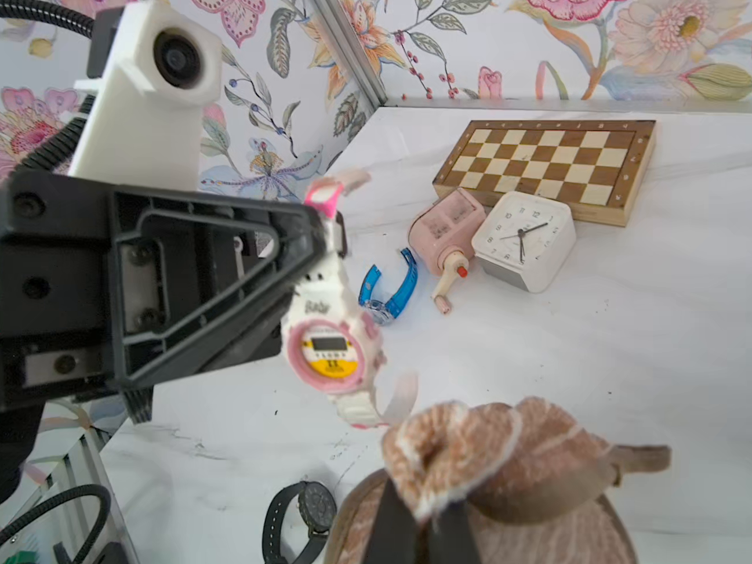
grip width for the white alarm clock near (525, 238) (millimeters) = 92
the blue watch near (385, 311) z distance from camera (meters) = 0.445
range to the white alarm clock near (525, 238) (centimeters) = 40.5
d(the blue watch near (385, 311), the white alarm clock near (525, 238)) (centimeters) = 17.1
